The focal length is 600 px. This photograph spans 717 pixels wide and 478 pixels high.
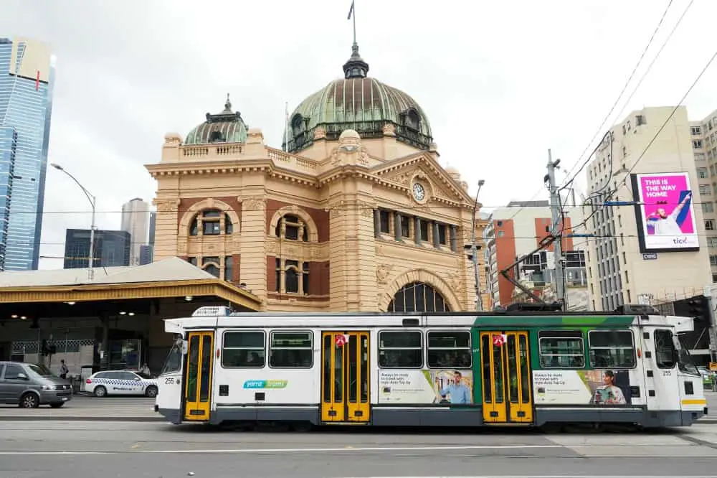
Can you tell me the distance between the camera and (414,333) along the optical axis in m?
15.1

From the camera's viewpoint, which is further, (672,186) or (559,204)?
(672,186)

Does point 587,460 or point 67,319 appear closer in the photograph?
point 587,460

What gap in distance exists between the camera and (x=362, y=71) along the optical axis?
54531mm

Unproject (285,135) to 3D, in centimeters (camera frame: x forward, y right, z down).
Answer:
(5828, -714, -1007)

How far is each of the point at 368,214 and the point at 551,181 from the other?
20.0m

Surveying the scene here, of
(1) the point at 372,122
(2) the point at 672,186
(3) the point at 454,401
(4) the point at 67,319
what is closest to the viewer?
(3) the point at 454,401

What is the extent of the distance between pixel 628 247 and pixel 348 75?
4500cm

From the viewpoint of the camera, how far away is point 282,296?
3897 cm

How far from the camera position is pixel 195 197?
39.3 metres

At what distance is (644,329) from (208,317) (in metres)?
11.0

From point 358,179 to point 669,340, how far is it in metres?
27.9

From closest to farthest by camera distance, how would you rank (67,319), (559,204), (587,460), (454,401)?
(587,460) < (454,401) < (559,204) < (67,319)

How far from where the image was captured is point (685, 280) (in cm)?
7400

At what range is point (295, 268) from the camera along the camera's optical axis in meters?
40.3

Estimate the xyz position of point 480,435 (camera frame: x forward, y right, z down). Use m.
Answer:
(14.66, 2.97, 4.79)

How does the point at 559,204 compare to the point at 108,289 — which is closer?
the point at 559,204

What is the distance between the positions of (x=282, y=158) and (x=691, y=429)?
31.4 m

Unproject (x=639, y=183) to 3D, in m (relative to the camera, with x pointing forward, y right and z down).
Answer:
(71.94, 33.68, -6.67)

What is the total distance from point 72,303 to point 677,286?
227 feet

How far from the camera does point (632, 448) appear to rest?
40.3 ft

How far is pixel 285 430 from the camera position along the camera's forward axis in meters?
15.5

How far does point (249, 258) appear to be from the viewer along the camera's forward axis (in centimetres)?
3769
